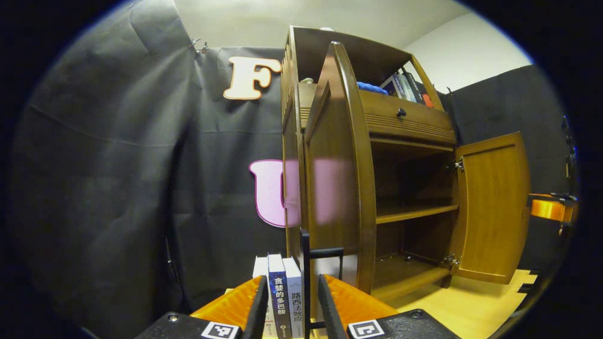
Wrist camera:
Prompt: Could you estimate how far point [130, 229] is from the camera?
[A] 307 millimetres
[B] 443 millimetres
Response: [A]

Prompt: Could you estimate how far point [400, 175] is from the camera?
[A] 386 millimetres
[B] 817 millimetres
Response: [B]

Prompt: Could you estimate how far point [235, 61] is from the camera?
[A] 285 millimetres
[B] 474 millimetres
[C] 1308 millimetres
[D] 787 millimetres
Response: [D]

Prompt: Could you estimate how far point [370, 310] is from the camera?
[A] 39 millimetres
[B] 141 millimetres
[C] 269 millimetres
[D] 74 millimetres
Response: [D]

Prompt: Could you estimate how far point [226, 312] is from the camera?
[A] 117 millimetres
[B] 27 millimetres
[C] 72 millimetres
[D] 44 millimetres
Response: [C]

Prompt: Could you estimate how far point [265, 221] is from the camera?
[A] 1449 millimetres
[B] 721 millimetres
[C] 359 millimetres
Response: [B]

